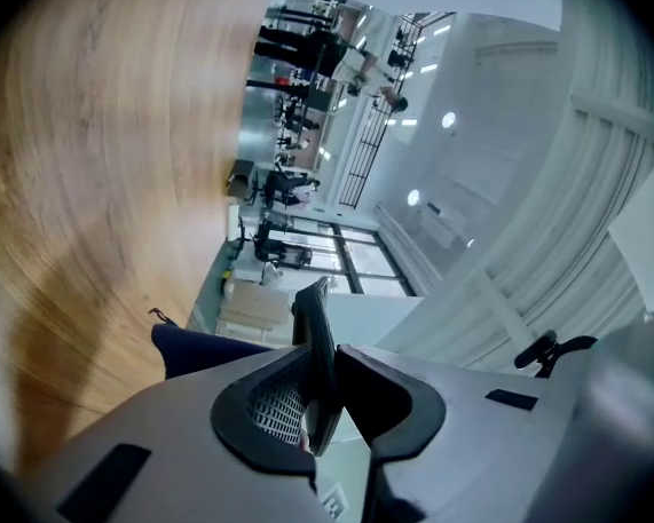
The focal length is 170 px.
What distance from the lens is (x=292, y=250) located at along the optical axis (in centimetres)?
253.0

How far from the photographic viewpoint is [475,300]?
57.04 inches

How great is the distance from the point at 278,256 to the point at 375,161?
556.5cm

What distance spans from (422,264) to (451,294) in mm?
3595

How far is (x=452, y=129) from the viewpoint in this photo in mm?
4139

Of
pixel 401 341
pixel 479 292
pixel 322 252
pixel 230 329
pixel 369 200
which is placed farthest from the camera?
pixel 369 200

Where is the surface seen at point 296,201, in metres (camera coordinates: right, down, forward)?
(-0.969, -1.886, 5.264)

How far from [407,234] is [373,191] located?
2.266m

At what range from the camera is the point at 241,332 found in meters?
2.059

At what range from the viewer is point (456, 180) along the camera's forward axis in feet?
14.128

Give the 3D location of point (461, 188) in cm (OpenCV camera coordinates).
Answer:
(394.4, -214.0, 418.6)

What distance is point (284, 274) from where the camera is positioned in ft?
12.561

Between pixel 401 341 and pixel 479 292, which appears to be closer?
pixel 479 292

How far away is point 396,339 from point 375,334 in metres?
0.707

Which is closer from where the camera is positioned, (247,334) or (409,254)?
(247,334)

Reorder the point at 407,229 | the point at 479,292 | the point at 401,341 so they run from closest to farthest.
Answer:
the point at 479,292 → the point at 401,341 → the point at 407,229

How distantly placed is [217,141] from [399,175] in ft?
24.156

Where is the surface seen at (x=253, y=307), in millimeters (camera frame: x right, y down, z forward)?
(-1061, 669, 2361)

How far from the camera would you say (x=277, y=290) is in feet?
9.359

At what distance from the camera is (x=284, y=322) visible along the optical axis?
2512mm

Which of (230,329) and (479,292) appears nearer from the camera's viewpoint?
(479,292)

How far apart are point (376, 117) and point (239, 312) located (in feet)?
22.504

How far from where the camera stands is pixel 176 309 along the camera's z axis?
34.1cm
